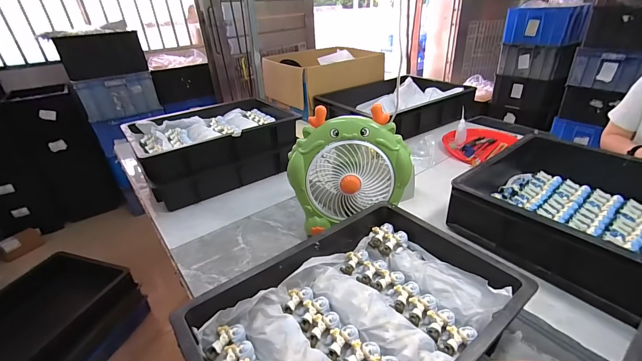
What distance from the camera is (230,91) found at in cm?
231.2

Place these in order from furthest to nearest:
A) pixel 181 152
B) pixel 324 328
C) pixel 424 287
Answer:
pixel 181 152 > pixel 424 287 > pixel 324 328

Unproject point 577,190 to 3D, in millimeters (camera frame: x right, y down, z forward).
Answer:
(622, 25, 738)

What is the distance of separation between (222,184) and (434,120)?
82.3 cm

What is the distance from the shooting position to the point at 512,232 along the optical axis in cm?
59.2

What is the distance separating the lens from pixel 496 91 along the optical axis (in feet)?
7.280

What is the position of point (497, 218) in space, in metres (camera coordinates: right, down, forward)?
(0.352, 0.077, 0.611)

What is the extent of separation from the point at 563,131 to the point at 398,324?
1.967m

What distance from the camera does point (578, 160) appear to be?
0.755 metres

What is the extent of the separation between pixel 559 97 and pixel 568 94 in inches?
5.79

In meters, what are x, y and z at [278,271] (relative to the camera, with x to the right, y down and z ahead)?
(-0.071, 0.153, 0.520)

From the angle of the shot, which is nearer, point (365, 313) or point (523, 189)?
point (365, 313)

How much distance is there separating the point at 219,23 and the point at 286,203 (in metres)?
1.708

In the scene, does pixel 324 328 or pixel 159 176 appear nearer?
pixel 324 328

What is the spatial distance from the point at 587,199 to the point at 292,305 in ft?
2.365

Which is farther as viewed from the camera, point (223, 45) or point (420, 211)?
point (223, 45)

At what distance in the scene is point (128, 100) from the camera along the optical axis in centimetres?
214.3

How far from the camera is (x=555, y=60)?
6.050 ft

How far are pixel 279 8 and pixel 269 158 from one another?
6.724ft

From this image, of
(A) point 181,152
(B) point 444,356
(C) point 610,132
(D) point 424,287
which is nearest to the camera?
(B) point 444,356

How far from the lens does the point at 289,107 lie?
1.516 metres

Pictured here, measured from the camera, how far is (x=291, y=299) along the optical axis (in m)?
0.525

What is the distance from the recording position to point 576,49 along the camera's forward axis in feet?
5.619
